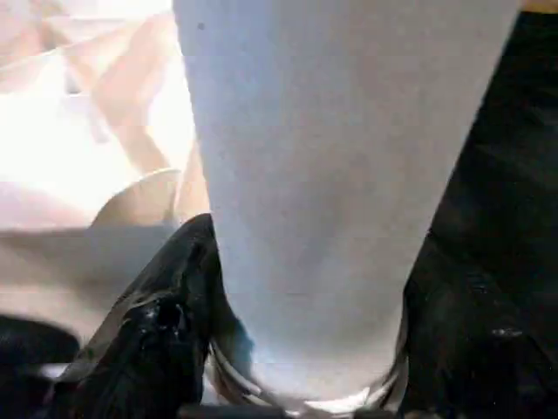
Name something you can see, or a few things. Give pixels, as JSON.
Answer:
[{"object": "tube", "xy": [349, 174]}]

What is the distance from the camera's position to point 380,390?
0.275ft
